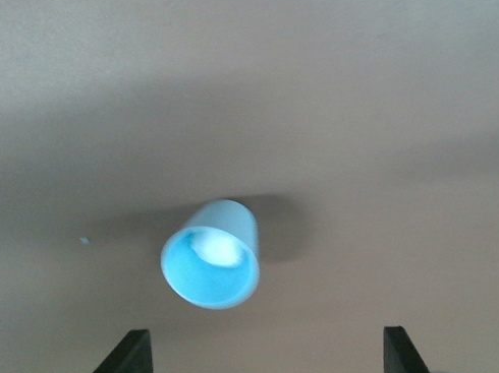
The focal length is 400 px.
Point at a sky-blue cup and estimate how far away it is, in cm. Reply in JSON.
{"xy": [210, 266], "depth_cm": 35.9}
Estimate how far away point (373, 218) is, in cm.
38.9
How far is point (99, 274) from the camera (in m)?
0.421
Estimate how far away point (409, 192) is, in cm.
37.8
